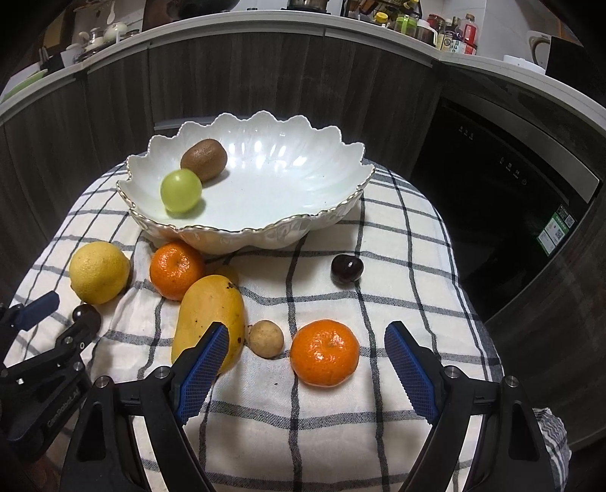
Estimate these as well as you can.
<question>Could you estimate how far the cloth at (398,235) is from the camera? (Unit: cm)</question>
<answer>approx. 26.8 centimetres</answer>
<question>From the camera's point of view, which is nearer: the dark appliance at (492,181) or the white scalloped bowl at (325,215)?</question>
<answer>the white scalloped bowl</answer>
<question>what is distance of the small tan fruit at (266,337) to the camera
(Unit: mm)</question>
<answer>approx. 147 millimetres</answer>
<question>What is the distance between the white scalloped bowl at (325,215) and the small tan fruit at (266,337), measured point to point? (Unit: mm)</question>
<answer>approx. 102 millimetres</answer>
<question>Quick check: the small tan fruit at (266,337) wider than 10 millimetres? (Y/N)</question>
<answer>Y</answer>
